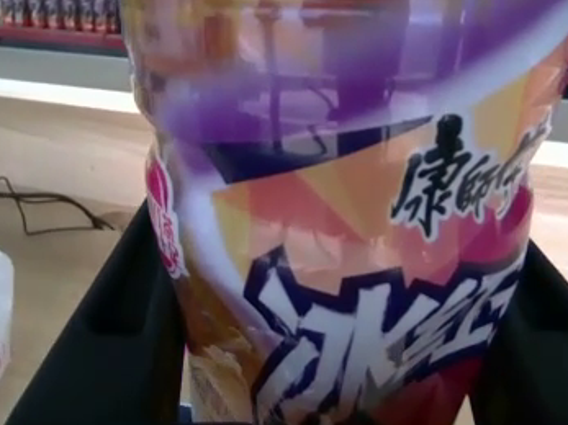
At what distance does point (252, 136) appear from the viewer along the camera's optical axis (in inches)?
2.49

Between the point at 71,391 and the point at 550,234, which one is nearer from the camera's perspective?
the point at 71,391

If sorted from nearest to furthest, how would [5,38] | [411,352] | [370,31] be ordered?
[370,31]
[411,352]
[5,38]

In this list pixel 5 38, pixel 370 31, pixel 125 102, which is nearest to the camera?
pixel 370 31

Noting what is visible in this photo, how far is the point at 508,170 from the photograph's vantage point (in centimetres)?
6.8

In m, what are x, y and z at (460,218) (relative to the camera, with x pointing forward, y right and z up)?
(0.069, 0.023, -0.001)

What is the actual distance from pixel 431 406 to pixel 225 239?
43 mm

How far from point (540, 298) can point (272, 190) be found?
5.3 cm

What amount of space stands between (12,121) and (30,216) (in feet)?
0.403

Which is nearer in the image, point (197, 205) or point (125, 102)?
point (197, 205)

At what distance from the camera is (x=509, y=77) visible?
6.1 cm

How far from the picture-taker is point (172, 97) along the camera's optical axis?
0.216 ft

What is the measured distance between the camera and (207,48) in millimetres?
60

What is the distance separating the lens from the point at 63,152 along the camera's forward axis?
25.12 inches

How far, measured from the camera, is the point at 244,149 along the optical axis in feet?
0.211

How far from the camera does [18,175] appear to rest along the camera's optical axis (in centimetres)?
67.9

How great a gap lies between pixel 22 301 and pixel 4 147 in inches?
10.91

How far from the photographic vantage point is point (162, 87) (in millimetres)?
66

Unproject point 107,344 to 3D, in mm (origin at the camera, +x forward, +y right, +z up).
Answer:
(78, -26, -19)

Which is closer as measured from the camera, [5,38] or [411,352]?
[411,352]

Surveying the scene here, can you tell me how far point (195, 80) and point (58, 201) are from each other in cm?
64.5

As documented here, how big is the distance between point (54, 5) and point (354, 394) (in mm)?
2084

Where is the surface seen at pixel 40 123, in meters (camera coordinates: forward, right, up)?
(0.624, -0.294, 0.107)
